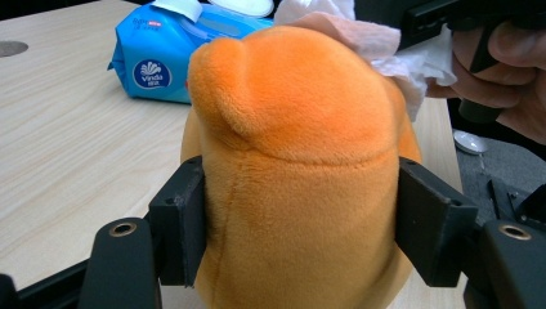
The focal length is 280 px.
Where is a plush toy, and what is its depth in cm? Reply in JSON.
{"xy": [296, 155], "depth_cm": 6.7}
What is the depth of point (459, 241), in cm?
6.9
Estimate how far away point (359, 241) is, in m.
0.072
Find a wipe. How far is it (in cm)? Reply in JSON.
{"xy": [386, 44], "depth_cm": 9.6}
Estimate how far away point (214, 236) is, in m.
0.079
